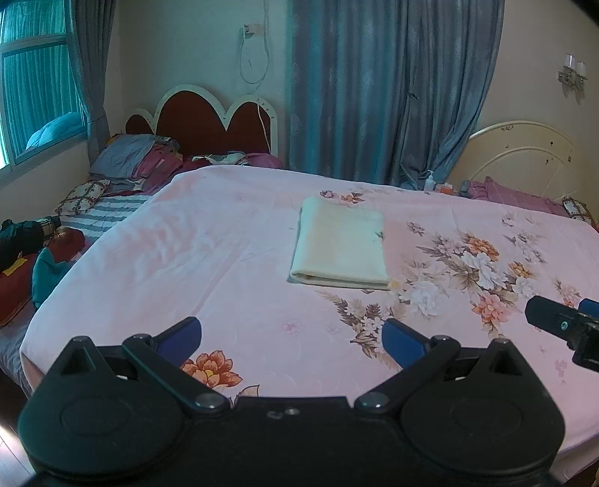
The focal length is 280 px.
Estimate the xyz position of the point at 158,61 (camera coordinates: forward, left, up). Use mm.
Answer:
(1689, 1107, 1589)

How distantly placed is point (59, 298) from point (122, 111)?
233.4cm

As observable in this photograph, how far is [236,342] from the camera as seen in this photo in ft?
1.255

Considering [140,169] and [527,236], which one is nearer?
[527,236]

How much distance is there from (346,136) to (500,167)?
4.050 feet

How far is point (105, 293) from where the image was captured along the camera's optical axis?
425 mm

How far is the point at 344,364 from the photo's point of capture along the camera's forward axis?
1.180 feet

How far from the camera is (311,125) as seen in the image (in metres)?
1.776

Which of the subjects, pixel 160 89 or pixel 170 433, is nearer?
pixel 170 433

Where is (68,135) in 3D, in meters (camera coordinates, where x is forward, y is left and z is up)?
(1.517, 1.778, 0.945)

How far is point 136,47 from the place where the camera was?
1.623 metres

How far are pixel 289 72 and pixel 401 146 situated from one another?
0.923 metres

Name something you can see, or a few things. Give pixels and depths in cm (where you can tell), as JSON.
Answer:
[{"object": "cream garment", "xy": [341, 244], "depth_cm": 54.5}, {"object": "red headboard", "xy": [210, 120], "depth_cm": 188.0}, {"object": "cream metal headboard", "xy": [524, 157]}, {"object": "pink floral bedsheet", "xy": [210, 262], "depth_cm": 53.2}]

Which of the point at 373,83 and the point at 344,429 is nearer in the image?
the point at 344,429

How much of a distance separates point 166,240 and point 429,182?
5.605ft

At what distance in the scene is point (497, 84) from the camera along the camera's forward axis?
1297 mm

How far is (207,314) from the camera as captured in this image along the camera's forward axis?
1.385 feet

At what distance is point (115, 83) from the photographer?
1.750 metres
